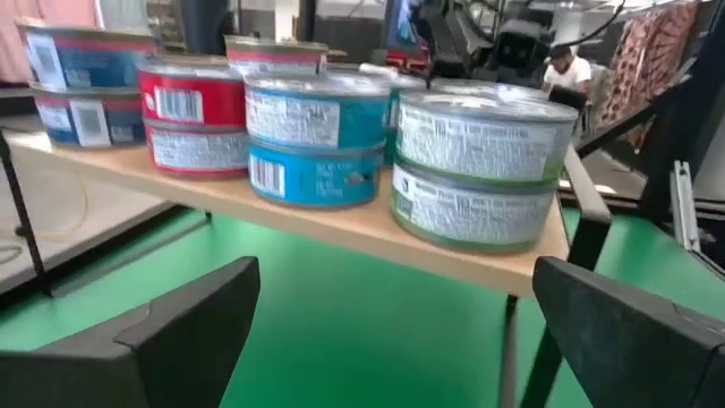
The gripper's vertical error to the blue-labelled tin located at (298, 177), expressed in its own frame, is 0.3 centimeters up.
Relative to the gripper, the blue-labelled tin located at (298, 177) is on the left.
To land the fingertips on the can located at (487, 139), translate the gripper 4.1 centimeters right, 3.0 centimeters up and 5.8 centimeters forward.
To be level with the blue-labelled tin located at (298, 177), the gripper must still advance 9.5 centimeters.
